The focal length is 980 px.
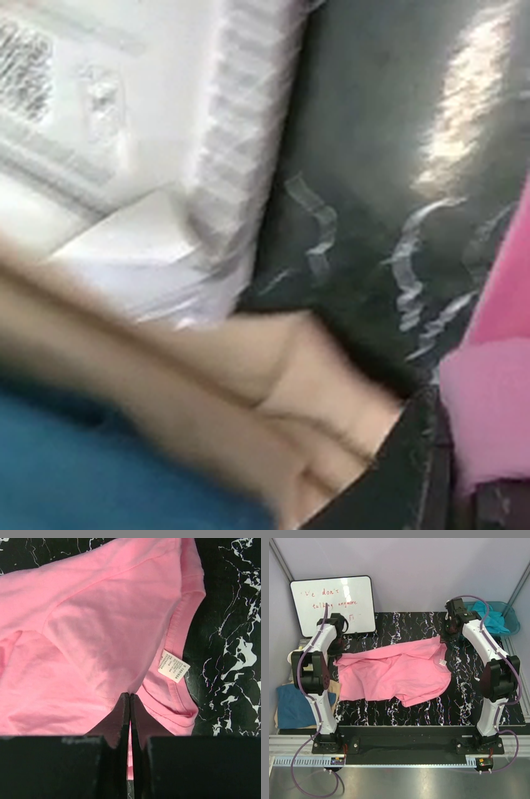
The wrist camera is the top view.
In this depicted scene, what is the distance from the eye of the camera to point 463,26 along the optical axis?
19.3 centimetres

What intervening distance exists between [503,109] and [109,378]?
0.134 m

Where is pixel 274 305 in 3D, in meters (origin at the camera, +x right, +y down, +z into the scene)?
(0.003, 0.010, 0.255)

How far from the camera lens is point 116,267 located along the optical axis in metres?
0.239

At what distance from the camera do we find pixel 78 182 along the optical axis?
0.241m

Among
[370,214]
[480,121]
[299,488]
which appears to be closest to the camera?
[480,121]

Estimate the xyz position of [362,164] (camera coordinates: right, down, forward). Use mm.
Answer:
(22, -22, 221)

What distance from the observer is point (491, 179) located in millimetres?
207

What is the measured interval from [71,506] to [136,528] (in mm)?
19

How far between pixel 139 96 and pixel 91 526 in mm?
109

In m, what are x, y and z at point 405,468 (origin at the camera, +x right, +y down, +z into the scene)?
(0.016, 0.023, 0.111)

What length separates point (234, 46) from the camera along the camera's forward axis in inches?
8.00

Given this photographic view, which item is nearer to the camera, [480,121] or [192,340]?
[480,121]

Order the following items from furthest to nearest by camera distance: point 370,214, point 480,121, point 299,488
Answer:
point 299,488 → point 370,214 → point 480,121

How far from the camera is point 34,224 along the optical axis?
25.2 cm

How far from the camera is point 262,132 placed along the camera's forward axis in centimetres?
21.3

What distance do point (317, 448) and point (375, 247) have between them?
0.204 ft

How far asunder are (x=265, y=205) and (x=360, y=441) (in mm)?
67

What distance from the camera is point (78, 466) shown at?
0.260 m

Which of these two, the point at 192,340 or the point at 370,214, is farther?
the point at 192,340

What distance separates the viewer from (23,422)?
0.265m

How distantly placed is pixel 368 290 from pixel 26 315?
0.317 feet

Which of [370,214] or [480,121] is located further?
[370,214]
